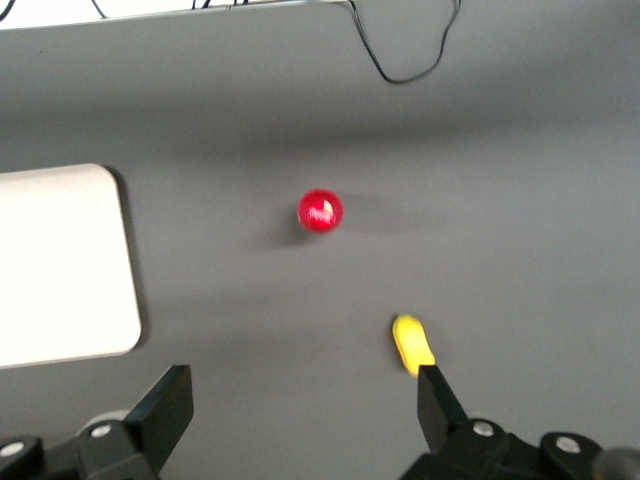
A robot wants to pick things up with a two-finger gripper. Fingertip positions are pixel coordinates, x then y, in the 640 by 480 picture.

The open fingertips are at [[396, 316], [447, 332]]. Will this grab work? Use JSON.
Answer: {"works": false, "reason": "slips"}

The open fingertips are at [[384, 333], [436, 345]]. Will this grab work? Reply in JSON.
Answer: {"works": true}

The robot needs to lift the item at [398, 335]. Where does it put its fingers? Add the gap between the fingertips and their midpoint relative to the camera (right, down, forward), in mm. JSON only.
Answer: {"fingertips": [[389, 344], [428, 330]], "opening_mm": 59, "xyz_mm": [120, 139, 549]}

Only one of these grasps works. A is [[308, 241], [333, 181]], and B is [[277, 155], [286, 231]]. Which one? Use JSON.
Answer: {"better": "A", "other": "misses"}

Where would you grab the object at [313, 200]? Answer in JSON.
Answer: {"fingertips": [[302, 235], [338, 187]]}

